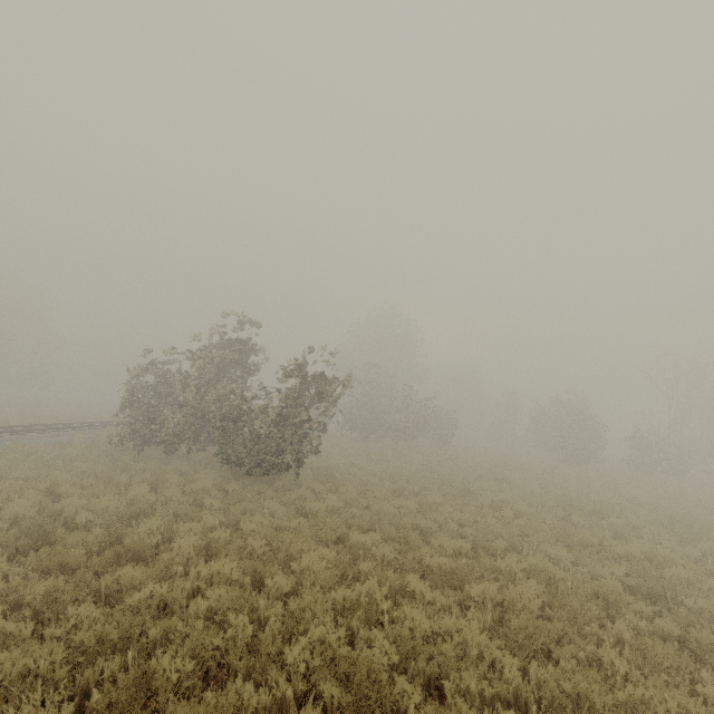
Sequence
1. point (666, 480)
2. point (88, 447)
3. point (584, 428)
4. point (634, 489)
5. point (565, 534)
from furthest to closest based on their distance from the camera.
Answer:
point (584, 428), point (666, 480), point (634, 489), point (88, 447), point (565, 534)

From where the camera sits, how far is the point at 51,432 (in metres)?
19.4

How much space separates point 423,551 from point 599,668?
3.36 m

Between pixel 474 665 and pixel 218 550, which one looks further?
pixel 218 550

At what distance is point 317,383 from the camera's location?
44.9ft

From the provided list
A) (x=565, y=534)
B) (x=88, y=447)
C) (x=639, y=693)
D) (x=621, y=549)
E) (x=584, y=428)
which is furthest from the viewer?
(x=584, y=428)

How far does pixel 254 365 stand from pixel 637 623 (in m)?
14.9

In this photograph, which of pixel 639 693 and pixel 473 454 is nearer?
pixel 639 693

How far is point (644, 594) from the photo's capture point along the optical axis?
7344mm

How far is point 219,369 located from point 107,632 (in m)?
13.2

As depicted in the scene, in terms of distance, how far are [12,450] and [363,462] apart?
16159 millimetres

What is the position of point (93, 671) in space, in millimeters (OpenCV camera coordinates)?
(-2968, 3532, 4016)

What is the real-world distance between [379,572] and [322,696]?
2.62 meters

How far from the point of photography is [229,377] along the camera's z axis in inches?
664

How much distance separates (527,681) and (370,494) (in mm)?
9091

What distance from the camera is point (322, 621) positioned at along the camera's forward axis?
201 inches

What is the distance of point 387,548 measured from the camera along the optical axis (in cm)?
774

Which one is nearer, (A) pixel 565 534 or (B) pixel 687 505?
(A) pixel 565 534

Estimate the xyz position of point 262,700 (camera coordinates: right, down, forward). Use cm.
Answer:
(-106, 386, 402)

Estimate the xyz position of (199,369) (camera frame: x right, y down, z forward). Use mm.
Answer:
(-6792, 552, 15359)
